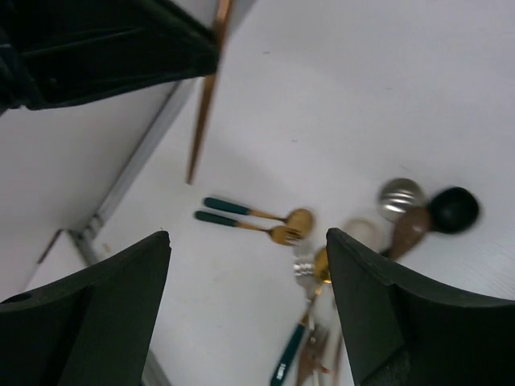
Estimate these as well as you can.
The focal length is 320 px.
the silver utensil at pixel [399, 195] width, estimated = 4.8 cm.
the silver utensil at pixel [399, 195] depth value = 33.7 cm.
